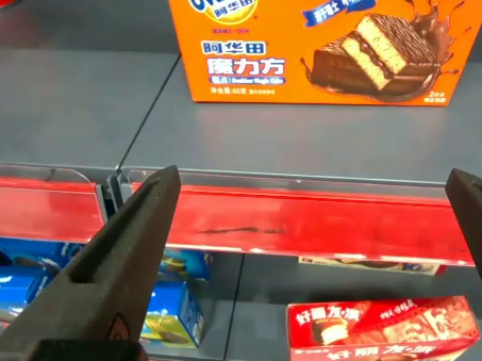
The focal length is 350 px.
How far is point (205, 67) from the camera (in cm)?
21.9
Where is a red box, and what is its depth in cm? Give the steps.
Position in the image: (384, 330)
Opposite edges: (287, 338), (479, 329)
Apparent span = sqrt((479 - 287)^2 + (338 - 329)^2) = 192 px
Actual span ≈ 24.1 cm
Distance from the camera = focal length * actual span / apparent span = 350 * 24.1 / 192 = 43.9 cm
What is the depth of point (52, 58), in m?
0.28
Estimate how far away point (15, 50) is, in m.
0.29
